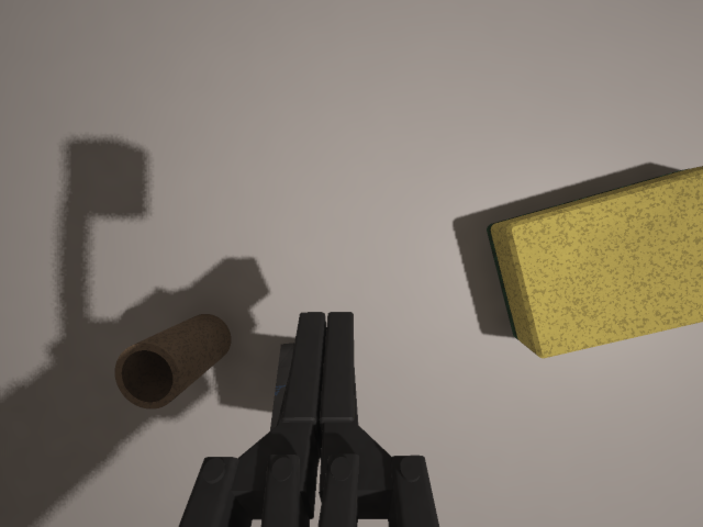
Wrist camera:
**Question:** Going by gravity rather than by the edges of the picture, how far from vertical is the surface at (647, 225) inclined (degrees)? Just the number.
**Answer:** 90

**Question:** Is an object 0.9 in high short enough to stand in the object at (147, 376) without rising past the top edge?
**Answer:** Yes.

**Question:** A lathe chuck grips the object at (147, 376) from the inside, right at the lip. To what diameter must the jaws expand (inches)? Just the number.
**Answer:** 1.1

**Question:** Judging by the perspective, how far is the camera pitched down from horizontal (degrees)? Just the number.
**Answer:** 82

